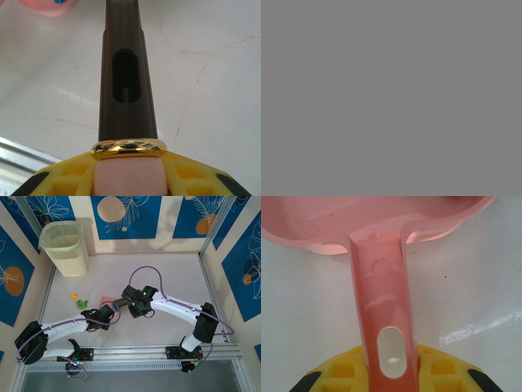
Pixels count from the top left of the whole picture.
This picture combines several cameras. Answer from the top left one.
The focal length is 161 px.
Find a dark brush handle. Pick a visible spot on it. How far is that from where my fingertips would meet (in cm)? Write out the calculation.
Where the fingertips would meet: at (131, 155), depth ≈ 9.4 cm
Dark brush handle: at (126, 82), depth ≈ 7.9 cm
Ahead = object depth - fingertip depth = 7.9 - 9.4 = -1.5 cm
Right of the fingertips ≈ -0.3 cm
Down from the fingertips ≈ -4.1 cm
Total distance = √(ahead² + right² + down²) = √((-1.5)² + (-0.3)² + (-4.1)²) = 4.4 cm
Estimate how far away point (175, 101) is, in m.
0.212
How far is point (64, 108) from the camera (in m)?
0.223
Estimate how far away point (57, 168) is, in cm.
6.6
